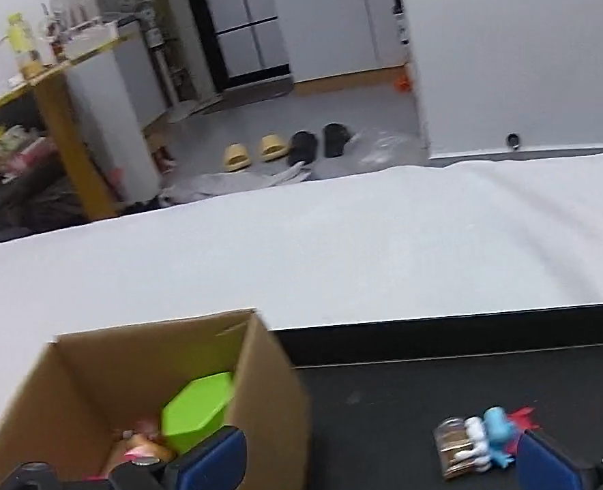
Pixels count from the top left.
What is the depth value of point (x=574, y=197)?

approx. 440 millimetres

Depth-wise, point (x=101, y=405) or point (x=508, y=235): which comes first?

point (x=101, y=405)

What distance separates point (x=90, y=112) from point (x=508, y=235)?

approx. 1660 millimetres

